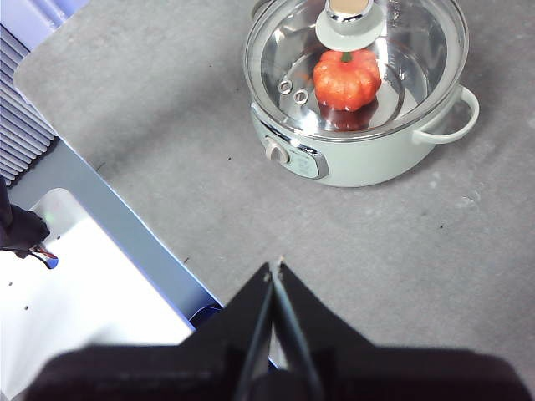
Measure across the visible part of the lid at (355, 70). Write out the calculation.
Physical span ~ 22.8 cm
Endpoints: (245, 70), (461, 70)
Apparent span = 461 - 245 = 216 px
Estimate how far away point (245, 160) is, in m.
0.548
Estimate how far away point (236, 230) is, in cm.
51.1
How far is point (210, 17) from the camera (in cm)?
67.0
